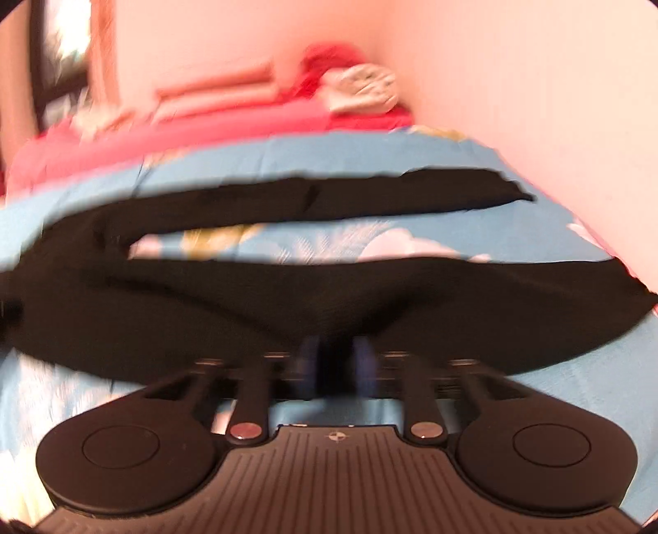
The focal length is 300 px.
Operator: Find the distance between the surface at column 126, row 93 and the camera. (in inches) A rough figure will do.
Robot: 51 inches or so.
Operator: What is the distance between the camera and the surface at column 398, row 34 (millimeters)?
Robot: Close to 1082 millimeters.
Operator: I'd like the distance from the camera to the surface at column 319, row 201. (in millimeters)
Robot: It's about 352 millimeters away.
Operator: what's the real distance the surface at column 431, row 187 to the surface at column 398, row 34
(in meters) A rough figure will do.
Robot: Estimated: 1.19 meters.
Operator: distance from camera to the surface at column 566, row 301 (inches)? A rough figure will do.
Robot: Roughly 7 inches.
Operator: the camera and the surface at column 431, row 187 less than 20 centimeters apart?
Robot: no
